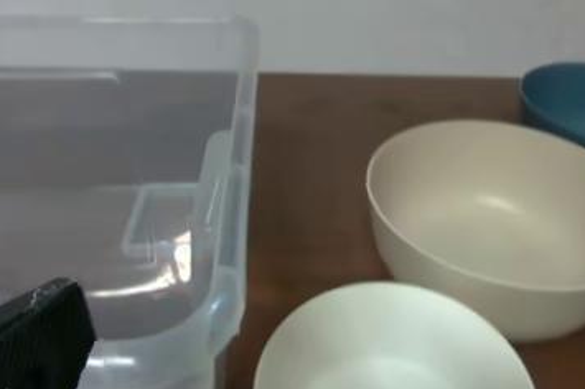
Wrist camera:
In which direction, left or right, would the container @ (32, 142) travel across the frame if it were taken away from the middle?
Left

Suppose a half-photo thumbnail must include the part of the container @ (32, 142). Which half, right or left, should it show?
Left

